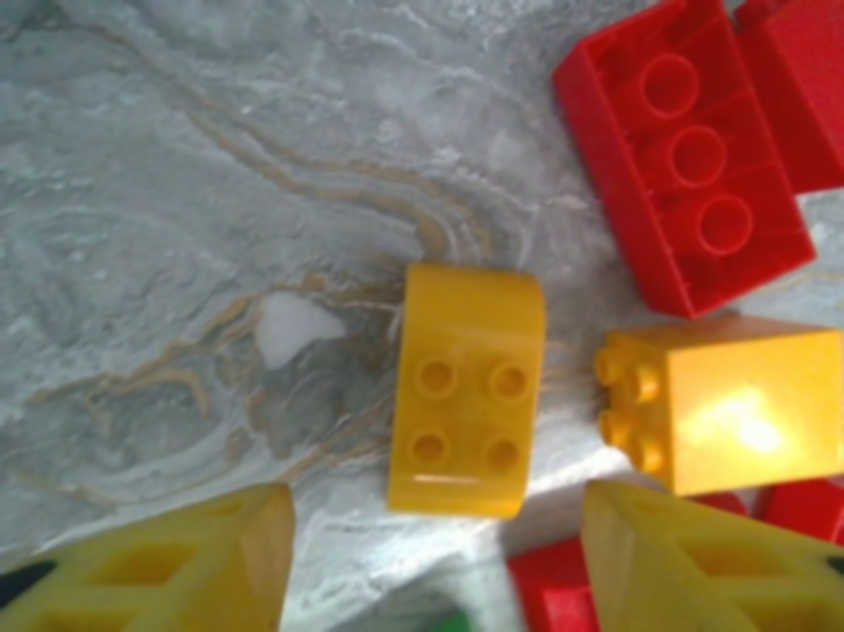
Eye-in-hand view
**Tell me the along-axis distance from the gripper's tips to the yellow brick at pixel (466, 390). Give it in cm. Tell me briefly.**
That'd be 2.7 cm.

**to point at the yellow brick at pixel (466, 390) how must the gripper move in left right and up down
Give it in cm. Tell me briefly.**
0.7 cm right and 0.8 cm up to line up with the yellow brick at pixel (466, 390).

